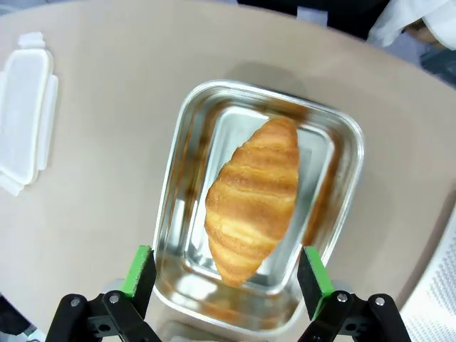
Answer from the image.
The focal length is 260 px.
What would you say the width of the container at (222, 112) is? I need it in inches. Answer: Roughly 4.8in.
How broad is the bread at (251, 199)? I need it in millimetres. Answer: It measures about 56mm.
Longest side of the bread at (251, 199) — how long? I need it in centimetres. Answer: Roughly 11.3cm.
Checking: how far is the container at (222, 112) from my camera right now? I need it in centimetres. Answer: Looks like 20.1cm.
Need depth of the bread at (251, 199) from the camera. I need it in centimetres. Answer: Estimated at 16.4cm.
